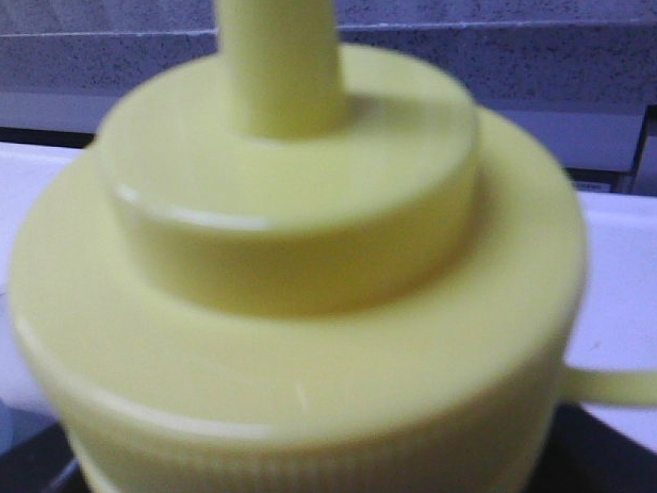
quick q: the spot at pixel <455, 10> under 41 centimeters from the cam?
yes
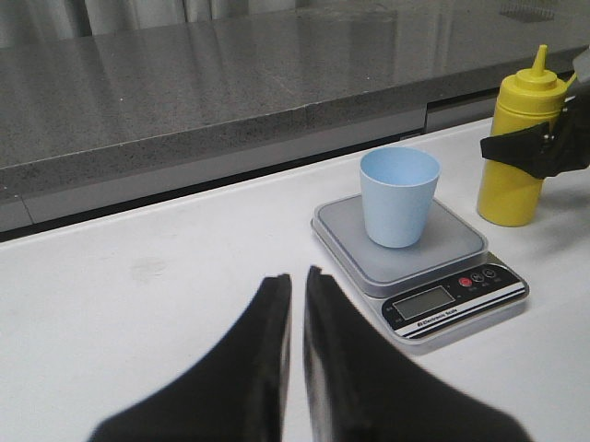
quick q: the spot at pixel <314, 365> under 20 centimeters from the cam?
yes
